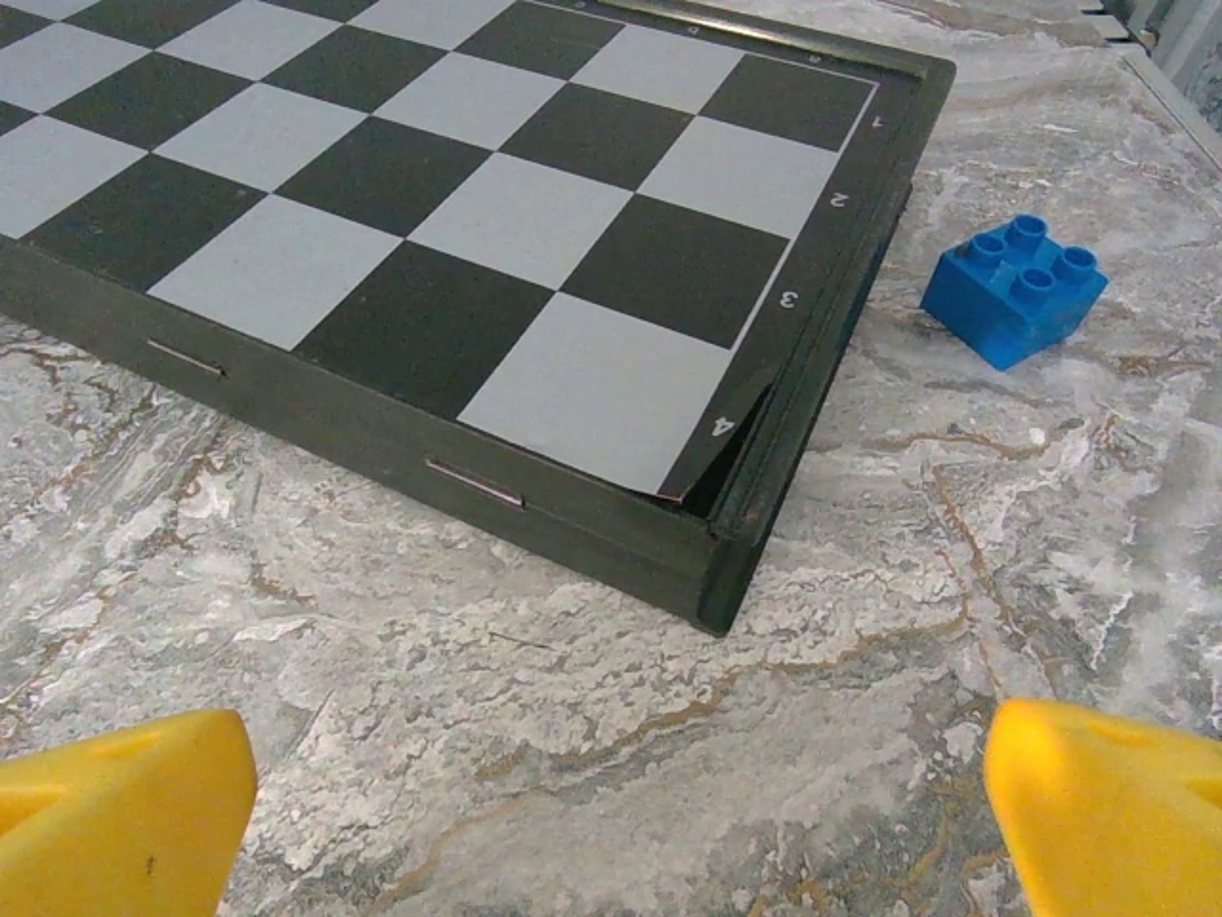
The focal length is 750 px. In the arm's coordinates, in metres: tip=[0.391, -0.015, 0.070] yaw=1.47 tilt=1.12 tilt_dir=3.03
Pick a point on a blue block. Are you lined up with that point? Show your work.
Blue block: pixel (1012, 287)
Spot straight below the gripper: (618, 838)
Error right in the picture ≈ 0.107 m
Error up in the picture ≈ 0.127 m
Picture right, in the arm's axes = (cos(yaw), sin(yaw)) = (cos(1.47), sin(1.47)) = (0.101, 0.995)
Picture up, in the arm's axes = (-sin(yaw), cos(yaw)) = (-0.995, 0.101)
Move = error right × picture right + error up × picture up = 0.107 × (0.101, 0.995) + 0.127 × (-0.995, 0.101) = (-0.116, 0.119) m
New position = tip + move = (0.391, -0.015) + (-0.116, 0.119) = (0.275, 0.104) m
Distance to move = √((-0.116)² + 0.119²) = 0.166 m
Lined up (within 0.02 m)? 0.166 ≥ 0.02, so no
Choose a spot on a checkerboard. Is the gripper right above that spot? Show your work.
Checkerboard: pixel (442, 213)
Spot straight below the gripper: (618, 838)
Error right in the picture ≈ -0.040 m
Error up in the picture ≈ 0.127 m
Picture right, in the arm's axes = (cos(yaw), sin(yaw)) = (cos(1.47), sin(1.47)) = (0.101, 0.995)
Picture up, in the arm's axes = (-sin(yaw), cos(yaw)) = (-0.995, 0.101)
Move = error right × picture right + error up × picture up = -0.040 × (0.101, 0.995) + 0.127 × (-0.995, 0.101) = (-0.130, -0.027) m
New position = tip + move = (0.391, -0.015) + (-0.130, -0.027) = (0.261, -0.042) m
Distance to move = √((-0.130)² + (-0.027)²) = 0.133 m
Lined up (within 0.02 m)? 0.133 ≥ 0.02, so no
